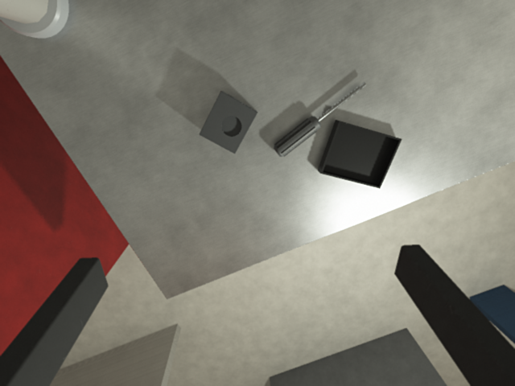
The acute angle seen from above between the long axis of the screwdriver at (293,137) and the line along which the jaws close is 37 degrees.
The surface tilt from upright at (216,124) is 90 degrees.
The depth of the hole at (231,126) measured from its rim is 5 millimetres.
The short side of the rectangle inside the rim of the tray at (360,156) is 79 millimetres.
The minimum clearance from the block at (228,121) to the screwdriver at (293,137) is 48 millimetres.
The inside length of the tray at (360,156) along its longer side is 99 millimetres.
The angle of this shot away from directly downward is 20 degrees.
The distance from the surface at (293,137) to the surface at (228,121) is 100 millimetres.
